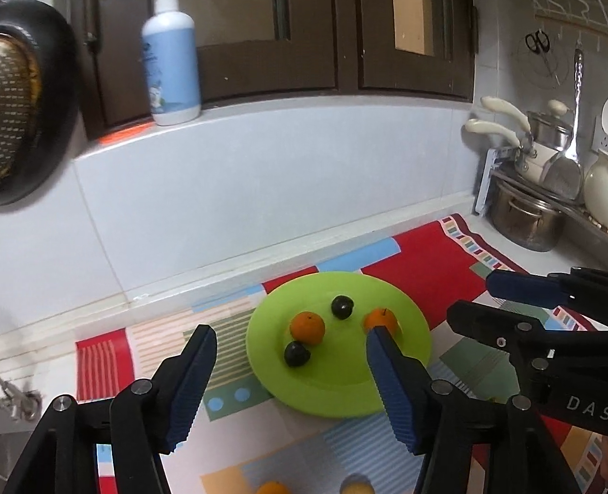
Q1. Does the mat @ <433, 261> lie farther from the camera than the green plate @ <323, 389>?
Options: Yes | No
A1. Yes

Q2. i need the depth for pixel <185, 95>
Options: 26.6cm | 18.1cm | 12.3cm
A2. 26.6cm

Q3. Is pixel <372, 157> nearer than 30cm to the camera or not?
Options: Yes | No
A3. No

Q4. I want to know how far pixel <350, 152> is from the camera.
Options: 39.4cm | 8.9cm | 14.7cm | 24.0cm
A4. 39.4cm

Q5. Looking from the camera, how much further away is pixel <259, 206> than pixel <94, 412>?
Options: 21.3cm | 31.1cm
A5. 31.1cm

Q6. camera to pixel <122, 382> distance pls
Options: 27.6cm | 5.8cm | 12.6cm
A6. 27.6cm

